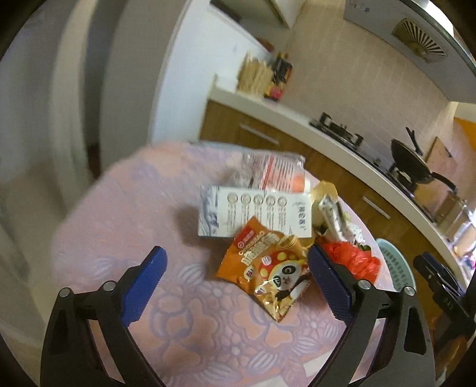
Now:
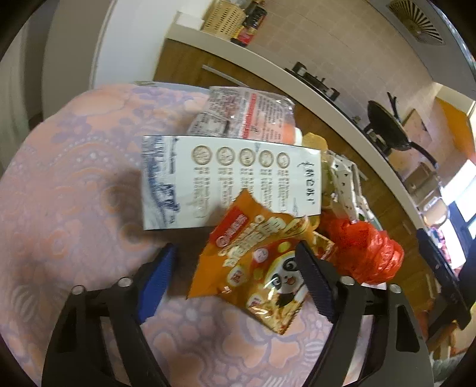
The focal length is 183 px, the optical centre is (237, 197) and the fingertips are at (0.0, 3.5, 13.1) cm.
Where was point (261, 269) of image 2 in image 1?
[266, 269]
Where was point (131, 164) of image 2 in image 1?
[188, 201]
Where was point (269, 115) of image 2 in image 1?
[283, 171]
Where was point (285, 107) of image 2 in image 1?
[297, 164]
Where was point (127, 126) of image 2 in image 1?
[185, 176]
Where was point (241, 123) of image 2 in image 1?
[261, 178]
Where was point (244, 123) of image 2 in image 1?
[263, 178]
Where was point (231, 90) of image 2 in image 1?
[256, 154]
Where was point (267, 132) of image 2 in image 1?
[280, 184]
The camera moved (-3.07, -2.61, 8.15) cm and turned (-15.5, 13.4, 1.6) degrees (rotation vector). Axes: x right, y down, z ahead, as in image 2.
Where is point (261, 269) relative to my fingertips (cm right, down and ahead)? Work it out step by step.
In image 1: (266, 269)
Lens distortion: small
Corrected for the turn = (266, 269) rotated by (15.5, -13.4, -1.6) degrees = (223, 215)
Parallax in y = 215 − 269 = -54 px
Pixels from centre = 215 − 197 = 18 px
Depth = (focal length × move down − pixels from centre × move ahead) ÷ parallax = (183 × (-2.61) − 18 × 8.15) ÷ (-54) = (-477.63 − 146.7) ÷ (-54) = -624.33 ÷ (-54) = 11.6 cm
Right of the camera ≈ 1.6 cm
Down from the camera ≈ 4.9 cm
From the fingertips = (right, down, depth) − fingertips = (1.6, 4.9, 11.6) − (0.0, 3.5, 13.1) = (1.6, 1.4, -1.5) cm
Between the fingers? yes
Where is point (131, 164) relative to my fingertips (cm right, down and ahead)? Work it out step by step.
In image 1: (188, 201)
Lens distortion: too large to triangulate
Depth by eye ≈ 14.3 cm
Right of the camera ≈ -9.6 cm
Down from the camera ≈ -3.0 cm
From the fingertips = (right, down, depth) − fingertips = (-9.6, -3.0, 14.3) − (0.0, 3.5, 13.1) = (-9.6, -6.5, 1.2) cm
Between the fingers? no
